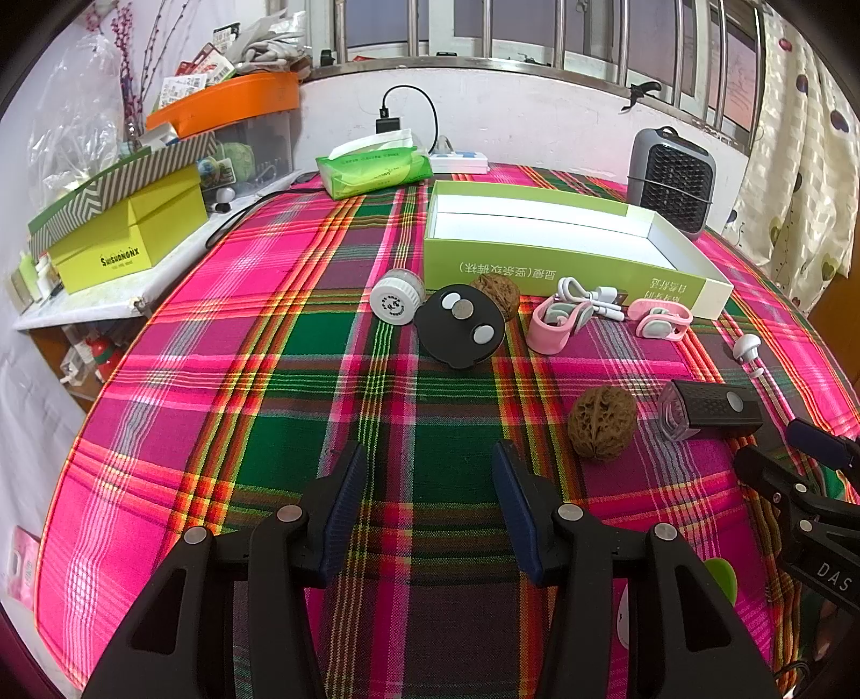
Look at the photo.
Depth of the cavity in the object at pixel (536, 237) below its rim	3 centimetres
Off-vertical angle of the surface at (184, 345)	90°
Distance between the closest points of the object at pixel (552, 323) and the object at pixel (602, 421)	4 centimetres
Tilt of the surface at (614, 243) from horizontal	2°
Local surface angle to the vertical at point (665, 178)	8°
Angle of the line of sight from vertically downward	47°
